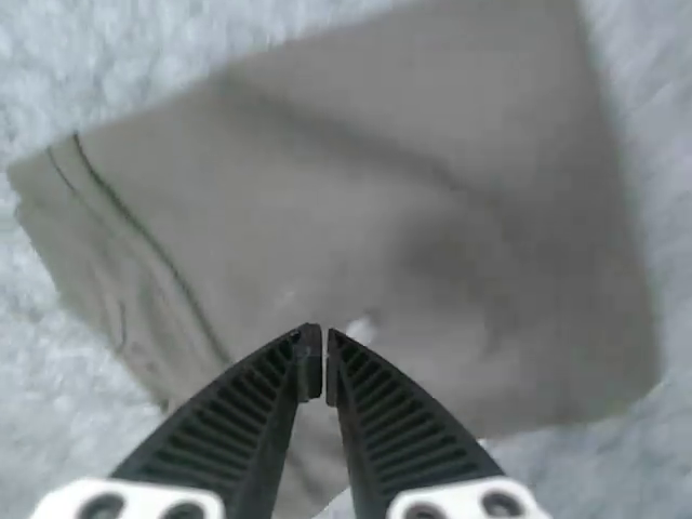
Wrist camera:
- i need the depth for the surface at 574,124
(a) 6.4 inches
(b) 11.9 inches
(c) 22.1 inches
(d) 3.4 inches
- a
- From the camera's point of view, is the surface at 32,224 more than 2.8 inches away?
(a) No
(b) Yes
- b
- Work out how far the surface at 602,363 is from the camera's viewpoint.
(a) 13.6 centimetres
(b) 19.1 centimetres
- b
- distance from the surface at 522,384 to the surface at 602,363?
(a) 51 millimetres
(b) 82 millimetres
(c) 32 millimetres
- c
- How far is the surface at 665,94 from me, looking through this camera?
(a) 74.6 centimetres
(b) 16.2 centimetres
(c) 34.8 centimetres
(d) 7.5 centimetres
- b
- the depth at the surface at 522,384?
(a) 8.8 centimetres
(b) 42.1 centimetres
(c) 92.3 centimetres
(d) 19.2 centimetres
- d
